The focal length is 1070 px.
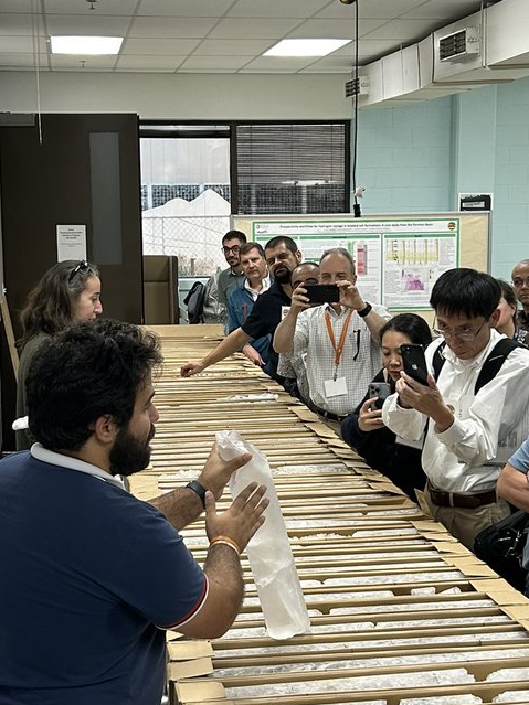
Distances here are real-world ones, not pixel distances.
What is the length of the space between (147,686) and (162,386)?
3584mm

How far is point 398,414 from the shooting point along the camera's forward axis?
360cm

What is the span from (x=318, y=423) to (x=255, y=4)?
4215 millimetres

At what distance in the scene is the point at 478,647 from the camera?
223 centimetres

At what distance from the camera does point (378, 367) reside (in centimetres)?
498

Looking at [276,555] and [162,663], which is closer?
[162,663]

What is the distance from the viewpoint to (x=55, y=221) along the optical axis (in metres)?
8.41

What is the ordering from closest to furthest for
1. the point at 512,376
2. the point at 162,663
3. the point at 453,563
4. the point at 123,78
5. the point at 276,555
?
the point at 162,663
the point at 276,555
the point at 453,563
the point at 512,376
the point at 123,78

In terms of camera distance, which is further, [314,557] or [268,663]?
[314,557]

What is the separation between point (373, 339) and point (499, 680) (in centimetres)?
295

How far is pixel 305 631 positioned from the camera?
225cm

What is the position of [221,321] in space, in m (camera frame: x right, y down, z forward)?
(-0.41, -0.29, 10.26)

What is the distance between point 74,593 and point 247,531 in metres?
0.50

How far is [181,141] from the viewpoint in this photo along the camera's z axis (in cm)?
1190

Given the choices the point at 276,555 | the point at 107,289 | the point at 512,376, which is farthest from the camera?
the point at 107,289

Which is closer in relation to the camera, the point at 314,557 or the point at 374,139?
the point at 314,557

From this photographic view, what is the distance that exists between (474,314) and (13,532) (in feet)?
6.39

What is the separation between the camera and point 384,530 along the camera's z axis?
3.04m

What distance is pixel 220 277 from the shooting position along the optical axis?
907 centimetres

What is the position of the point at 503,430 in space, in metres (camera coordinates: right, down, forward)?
(0.76, 0.25, 3.39)

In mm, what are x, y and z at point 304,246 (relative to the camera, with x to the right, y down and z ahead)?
(343, -910, 9201)

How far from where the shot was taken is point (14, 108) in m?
11.3

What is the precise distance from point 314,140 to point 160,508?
10.2m
